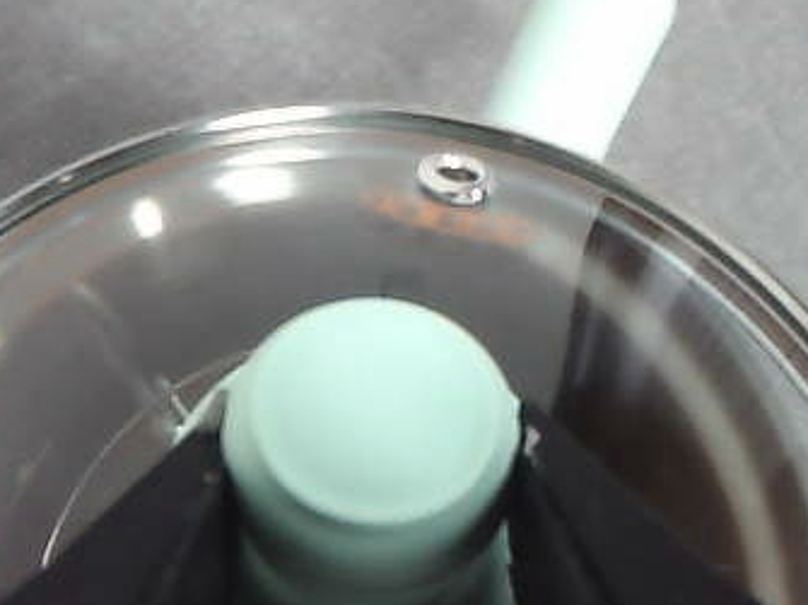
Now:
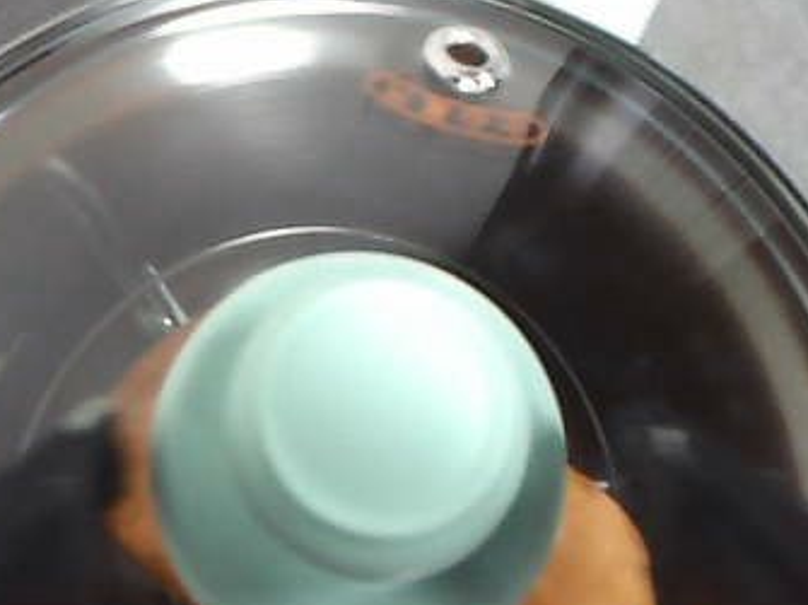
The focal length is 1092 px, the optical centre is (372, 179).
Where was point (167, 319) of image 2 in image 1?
[181, 427]
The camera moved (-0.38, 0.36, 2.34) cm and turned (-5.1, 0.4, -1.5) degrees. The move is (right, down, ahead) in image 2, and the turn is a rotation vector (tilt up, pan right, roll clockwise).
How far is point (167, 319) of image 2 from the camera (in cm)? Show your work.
In image 1: (181, 427)
Lens distortion: small
Without the rotation = (181, 427) rotated by (5.1, -0.4, 1.5) degrees = (171, 322)
Disparity in x = 171 - 167 = 4 px, too small to triangulate
Estimated depth ≈ 17.5 cm
